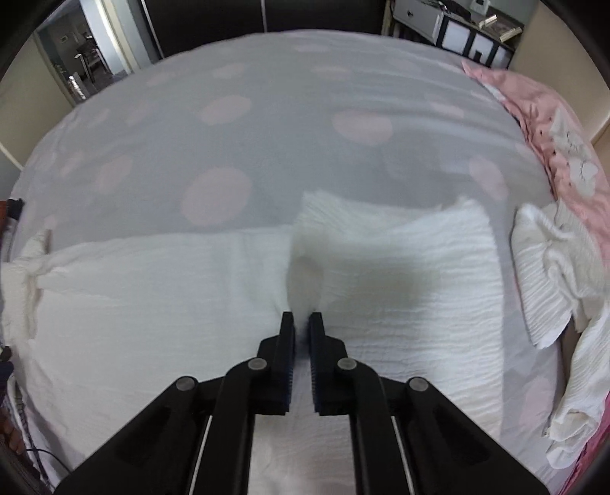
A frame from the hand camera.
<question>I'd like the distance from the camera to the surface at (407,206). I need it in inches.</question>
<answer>8</answer>
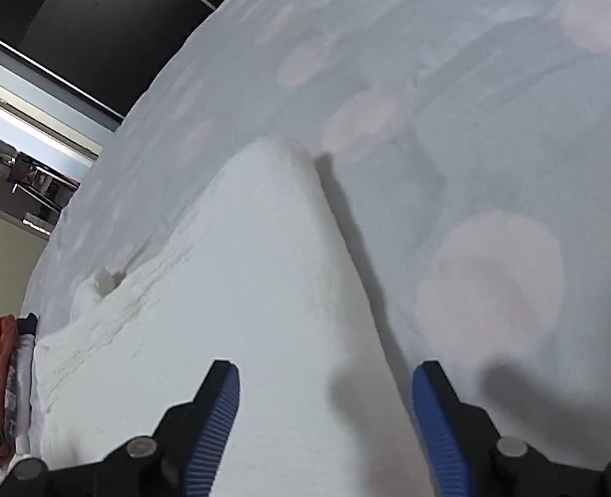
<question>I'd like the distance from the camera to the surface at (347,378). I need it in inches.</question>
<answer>6</answer>
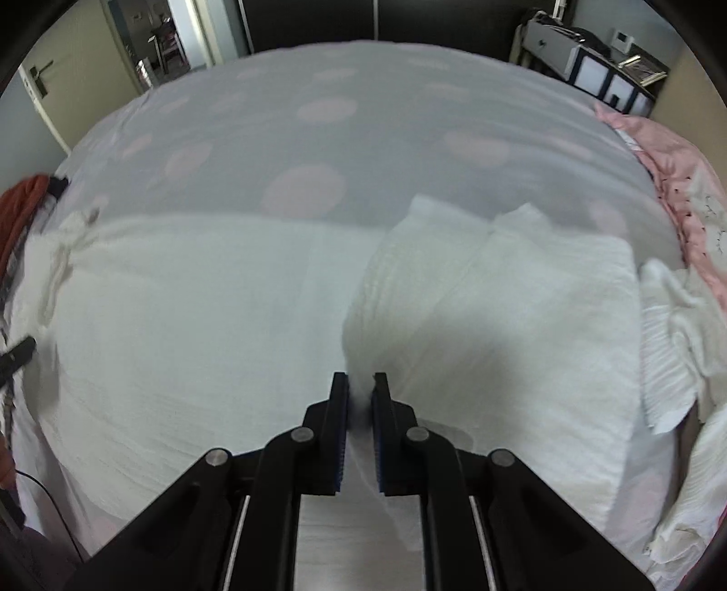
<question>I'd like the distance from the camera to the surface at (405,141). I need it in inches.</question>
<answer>9</answer>
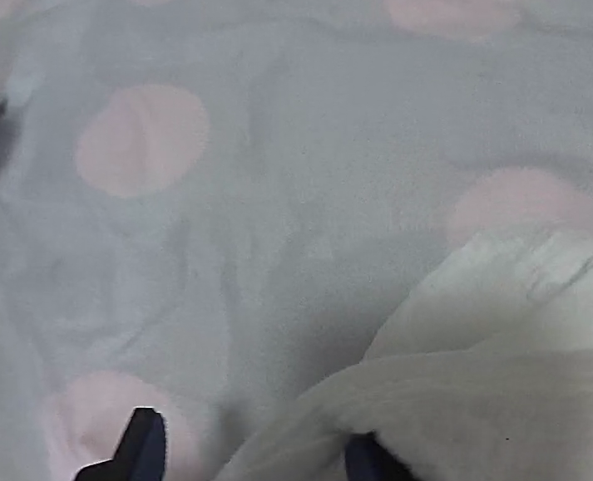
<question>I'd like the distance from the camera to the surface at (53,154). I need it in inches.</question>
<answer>10</answer>
